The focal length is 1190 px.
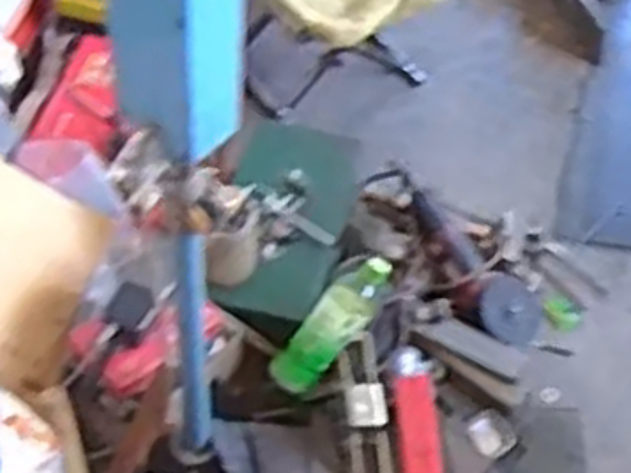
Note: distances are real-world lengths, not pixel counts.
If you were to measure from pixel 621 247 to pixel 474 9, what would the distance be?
45.5 centimetres

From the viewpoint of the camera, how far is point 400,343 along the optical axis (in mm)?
1459

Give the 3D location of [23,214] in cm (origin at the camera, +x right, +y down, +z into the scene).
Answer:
(-31.9, -2.4, 131.9)

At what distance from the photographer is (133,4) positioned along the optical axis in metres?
0.82

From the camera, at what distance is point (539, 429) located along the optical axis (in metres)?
1.45

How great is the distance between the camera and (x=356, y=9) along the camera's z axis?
158.2cm

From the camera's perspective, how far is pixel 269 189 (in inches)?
57.11

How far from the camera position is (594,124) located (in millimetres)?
1739

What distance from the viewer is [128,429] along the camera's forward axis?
4.159 ft

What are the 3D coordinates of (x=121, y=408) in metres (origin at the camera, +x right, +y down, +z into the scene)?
(-0.203, 0.181, 1.257)

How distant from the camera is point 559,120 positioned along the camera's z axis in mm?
1736

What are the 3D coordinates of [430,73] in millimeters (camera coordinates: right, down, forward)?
(170, -240, 1742)

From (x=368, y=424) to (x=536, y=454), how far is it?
247 millimetres

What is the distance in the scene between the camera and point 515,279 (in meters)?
1.53
